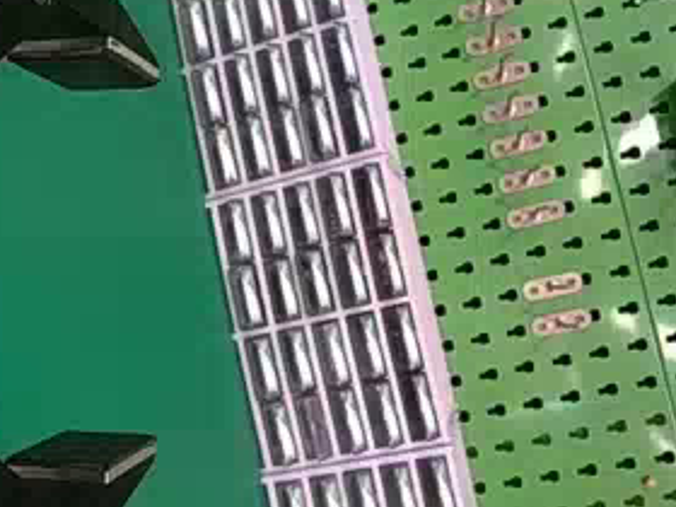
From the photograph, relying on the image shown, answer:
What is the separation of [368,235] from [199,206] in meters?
0.201

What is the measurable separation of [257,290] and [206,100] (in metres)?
0.238

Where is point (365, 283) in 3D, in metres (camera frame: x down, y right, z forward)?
(0.034, 0.032, 0.587)

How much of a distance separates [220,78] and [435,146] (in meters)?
0.292

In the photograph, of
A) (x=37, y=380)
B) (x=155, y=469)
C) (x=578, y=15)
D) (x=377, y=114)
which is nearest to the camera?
(x=37, y=380)

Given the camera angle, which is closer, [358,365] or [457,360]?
[358,365]

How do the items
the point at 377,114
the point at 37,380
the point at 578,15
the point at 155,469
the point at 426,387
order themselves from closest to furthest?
the point at 37,380
the point at 155,469
the point at 426,387
the point at 377,114
the point at 578,15

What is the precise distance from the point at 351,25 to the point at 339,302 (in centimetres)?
32.0

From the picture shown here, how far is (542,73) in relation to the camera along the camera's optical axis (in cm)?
68.4

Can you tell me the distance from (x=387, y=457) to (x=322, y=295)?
0.632 ft

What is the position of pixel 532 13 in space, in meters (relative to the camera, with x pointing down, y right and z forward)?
(-0.331, 0.267, 0.691)

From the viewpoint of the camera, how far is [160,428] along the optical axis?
1.561 ft

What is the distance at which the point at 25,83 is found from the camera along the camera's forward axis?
16.86 inches

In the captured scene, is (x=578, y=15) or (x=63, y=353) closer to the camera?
(x=63, y=353)

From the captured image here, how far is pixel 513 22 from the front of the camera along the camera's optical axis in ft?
2.290

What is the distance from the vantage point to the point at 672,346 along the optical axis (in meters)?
0.623

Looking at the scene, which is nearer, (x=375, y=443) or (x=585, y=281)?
(x=375, y=443)

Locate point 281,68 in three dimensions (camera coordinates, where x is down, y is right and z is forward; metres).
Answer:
(-0.217, -0.065, 0.626)

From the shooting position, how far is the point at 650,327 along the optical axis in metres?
0.631

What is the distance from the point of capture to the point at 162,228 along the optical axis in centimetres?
55.4

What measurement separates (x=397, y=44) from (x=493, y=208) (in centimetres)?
27.4

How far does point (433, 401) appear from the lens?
55.8 centimetres

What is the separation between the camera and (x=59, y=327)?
0.401 metres
